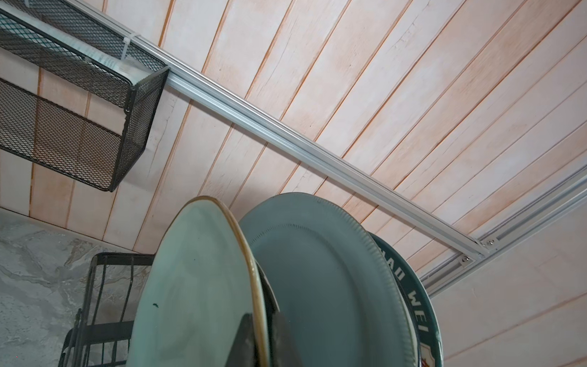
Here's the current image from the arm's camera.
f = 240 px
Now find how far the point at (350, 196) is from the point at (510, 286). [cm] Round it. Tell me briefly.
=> 39 cm or so.
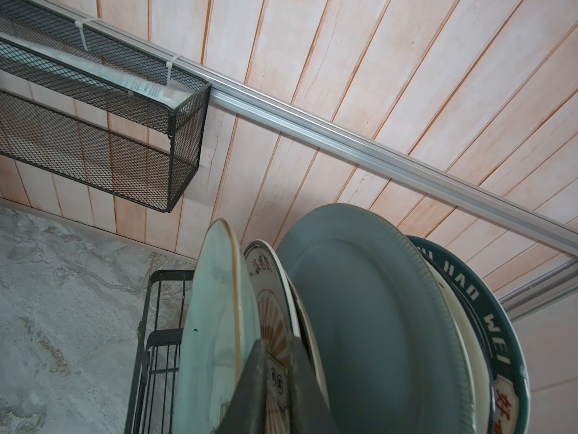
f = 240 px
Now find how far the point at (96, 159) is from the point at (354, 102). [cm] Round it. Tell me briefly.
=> 46 cm or so.
